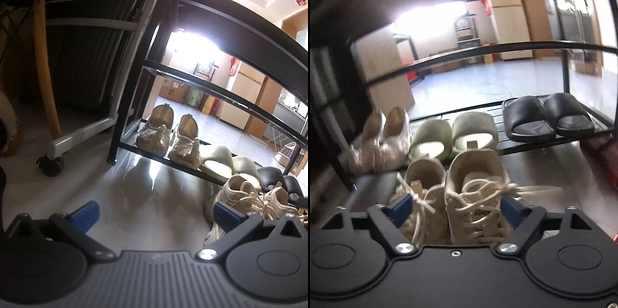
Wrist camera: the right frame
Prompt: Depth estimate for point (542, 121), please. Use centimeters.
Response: 37.1 centimeters

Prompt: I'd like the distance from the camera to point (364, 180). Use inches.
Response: 18.3 inches

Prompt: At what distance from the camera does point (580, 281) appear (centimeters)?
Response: 3.3 centimeters

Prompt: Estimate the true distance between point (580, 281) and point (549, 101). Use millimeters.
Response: 449 millimeters

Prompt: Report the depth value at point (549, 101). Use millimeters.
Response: 404 millimeters

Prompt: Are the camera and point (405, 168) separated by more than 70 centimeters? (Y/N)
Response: N

